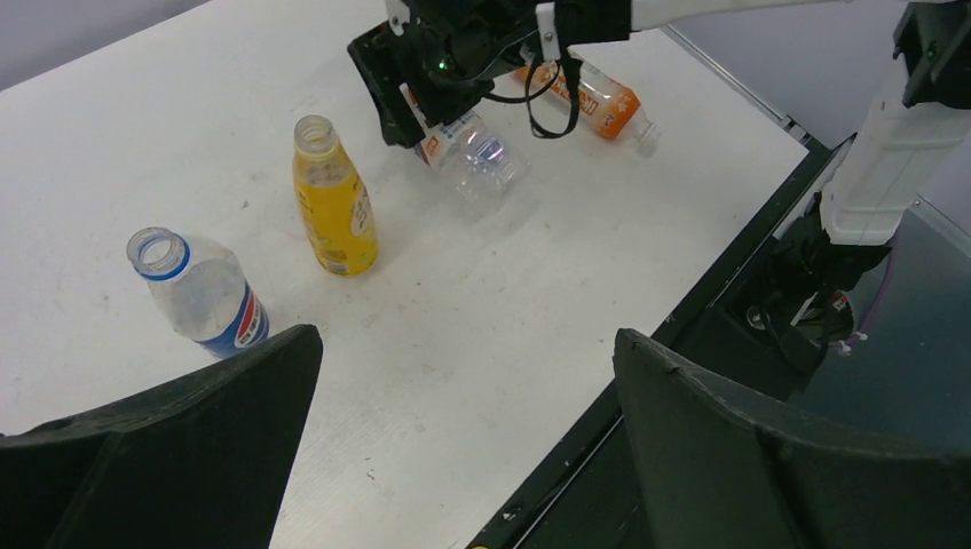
To slide the bottle seen at column 207, row 302 to the horizontal centre of the photo, which way should it move, left or right? Format: JSON
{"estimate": "right"}
On which side should I place a label so it stays clear of the bottle seen at column 207, row 302, left or right? Format: JSON
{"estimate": "right"}
